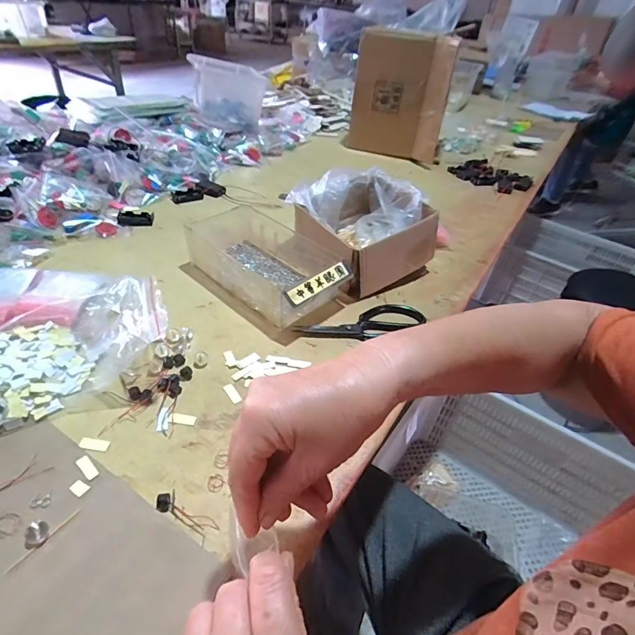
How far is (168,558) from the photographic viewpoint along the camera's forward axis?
0.317 meters

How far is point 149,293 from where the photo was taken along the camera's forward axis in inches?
17.75

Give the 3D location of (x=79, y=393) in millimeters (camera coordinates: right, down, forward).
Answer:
(-261, 83, 434)

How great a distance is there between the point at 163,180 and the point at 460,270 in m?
0.623

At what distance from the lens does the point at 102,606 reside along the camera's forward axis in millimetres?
291

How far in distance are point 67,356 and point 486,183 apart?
1028mm

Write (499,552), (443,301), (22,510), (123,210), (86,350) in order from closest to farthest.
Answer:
(22,510) → (86,350) → (443,301) → (123,210) → (499,552)

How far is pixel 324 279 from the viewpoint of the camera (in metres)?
0.530

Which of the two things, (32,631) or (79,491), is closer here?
(32,631)

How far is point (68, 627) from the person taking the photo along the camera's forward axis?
0.914ft

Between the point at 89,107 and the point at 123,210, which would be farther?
the point at 89,107

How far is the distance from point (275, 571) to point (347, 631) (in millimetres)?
752

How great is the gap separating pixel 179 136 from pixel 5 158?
344mm

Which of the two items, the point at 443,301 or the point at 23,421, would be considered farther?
the point at 443,301

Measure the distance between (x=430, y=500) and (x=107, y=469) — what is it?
0.904 meters

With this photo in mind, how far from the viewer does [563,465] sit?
1015mm

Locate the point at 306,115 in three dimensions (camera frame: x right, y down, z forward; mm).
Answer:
(-34, -641, 1253)

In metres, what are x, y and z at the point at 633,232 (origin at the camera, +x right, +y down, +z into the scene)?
(1.707, -0.461, 2.132)

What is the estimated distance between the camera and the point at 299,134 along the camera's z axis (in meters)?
1.163

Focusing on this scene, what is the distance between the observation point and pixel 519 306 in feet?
1.041

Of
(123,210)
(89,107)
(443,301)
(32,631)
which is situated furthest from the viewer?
(89,107)

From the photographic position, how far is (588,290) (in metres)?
1.313

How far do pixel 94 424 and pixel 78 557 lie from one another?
0.128 metres
